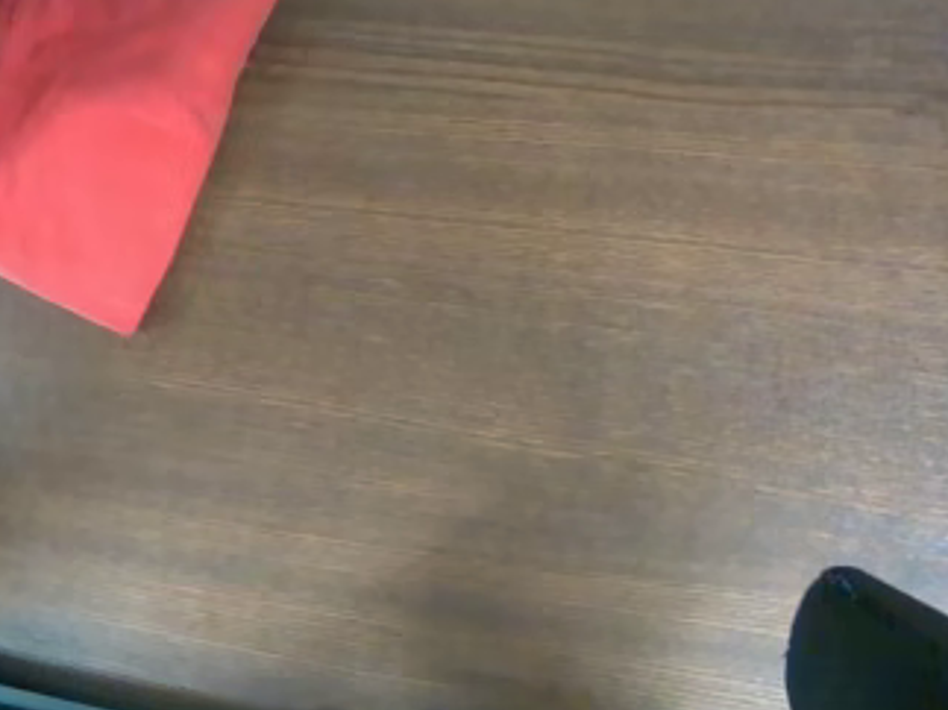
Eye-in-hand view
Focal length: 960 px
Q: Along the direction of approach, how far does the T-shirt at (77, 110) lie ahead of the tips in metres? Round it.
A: Roughly 0.41 m
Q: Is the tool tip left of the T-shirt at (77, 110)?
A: No
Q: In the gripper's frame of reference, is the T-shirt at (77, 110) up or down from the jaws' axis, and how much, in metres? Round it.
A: Down: 0.06 m
